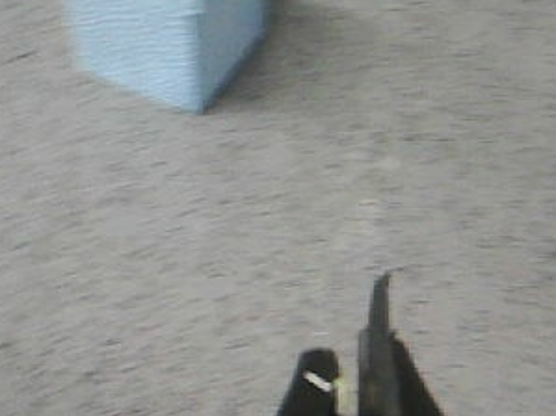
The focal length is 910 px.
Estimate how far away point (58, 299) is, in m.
0.334
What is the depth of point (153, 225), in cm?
35.7
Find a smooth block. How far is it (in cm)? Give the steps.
Position in the image: (177, 54)
Opposite edges: (73, 31), (253, 45)
Apparent size = √((253 - 73)² + (45 - 31)²) = 181 px
Real size ≈ 7.7 cm
Distance = focal length · real size / apparent size = 910 · 7.7 / 181 = 38.7 cm
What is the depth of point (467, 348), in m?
0.332
